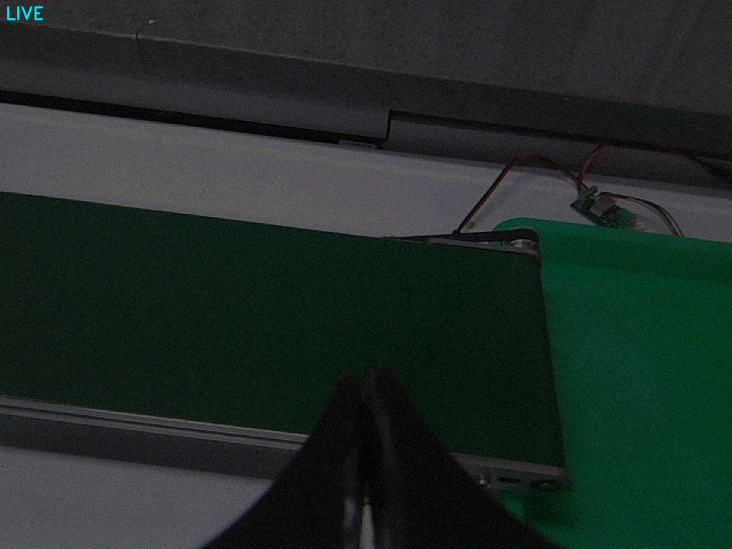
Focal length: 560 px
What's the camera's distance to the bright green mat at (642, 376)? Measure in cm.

40.7 cm

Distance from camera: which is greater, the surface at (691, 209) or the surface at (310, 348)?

the surface at (691, 209)

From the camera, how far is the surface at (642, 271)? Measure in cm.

47.0 cm

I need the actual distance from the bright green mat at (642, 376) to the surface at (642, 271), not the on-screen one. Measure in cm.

10.2 cm

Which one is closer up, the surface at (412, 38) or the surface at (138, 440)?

the surface at (138, 440)

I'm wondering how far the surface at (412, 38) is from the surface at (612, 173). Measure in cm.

23.7 cm

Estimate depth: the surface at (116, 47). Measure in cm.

49.4 cm

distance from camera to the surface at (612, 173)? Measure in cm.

56.1 cm

